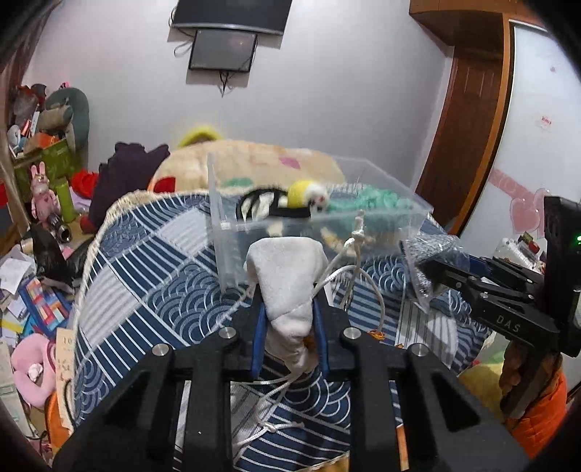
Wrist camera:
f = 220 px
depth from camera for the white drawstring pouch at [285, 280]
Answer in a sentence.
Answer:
I'd say 10.5 cm.
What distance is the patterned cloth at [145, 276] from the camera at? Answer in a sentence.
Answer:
It's 18.9 cm away.
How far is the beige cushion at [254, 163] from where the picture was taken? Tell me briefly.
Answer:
Roughly 70.5 cm from the viewpoint.
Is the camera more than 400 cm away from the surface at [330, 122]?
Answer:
no
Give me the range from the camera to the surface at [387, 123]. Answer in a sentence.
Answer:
It's about 168.5 cm away.
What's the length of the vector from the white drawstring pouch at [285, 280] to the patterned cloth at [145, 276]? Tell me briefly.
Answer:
Somewhere around 16.8 cm.
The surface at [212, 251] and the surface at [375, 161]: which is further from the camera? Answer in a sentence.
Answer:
That's the surface at [375, 161].
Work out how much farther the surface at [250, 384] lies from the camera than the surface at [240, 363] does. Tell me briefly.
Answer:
Roughly 6.7 cm.
